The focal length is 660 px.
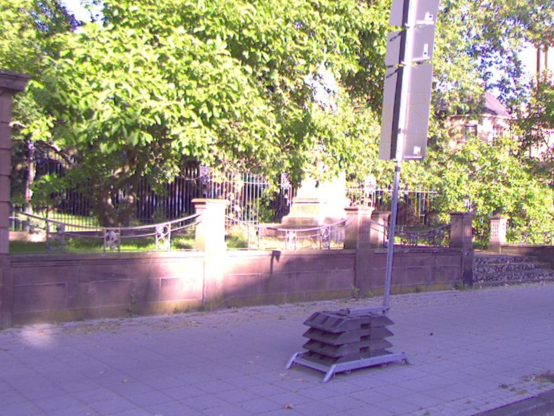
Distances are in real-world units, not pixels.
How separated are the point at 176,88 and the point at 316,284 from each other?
14.3 ft

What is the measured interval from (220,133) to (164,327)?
2.47 meters

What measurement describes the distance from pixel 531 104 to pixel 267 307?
17.6 metres

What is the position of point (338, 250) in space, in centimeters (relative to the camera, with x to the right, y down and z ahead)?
(100, 67, 1067)

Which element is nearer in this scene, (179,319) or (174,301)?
(179,319)

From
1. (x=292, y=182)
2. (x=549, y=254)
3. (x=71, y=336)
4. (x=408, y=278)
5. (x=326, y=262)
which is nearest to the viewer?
(x=71, y=336)

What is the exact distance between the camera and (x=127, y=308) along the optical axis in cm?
834

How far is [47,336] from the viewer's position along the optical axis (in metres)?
6.91

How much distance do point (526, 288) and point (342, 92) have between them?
5677 mm

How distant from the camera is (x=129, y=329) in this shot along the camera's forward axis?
7288mm

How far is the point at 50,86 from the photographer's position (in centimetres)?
734

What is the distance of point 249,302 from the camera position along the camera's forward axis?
957 centimetres

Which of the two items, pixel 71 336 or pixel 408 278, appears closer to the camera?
pixel 71 336

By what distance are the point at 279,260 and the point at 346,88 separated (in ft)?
12.3

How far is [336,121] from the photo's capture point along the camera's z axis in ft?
32.4

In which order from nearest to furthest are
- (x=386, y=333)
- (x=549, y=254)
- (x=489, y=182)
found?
(x=386, y=333)
(x=549, y=254)
(x=489, y=182)

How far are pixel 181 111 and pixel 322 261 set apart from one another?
13.7 ft

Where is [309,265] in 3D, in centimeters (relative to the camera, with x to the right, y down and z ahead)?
(51, 88, 1027)

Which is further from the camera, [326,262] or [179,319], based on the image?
[326,262]

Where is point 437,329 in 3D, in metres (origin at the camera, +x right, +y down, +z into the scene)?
(1.97, 1.44, 8.02)

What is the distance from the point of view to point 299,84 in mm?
10295

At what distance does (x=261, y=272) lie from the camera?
969 cm

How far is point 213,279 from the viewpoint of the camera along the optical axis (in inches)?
358
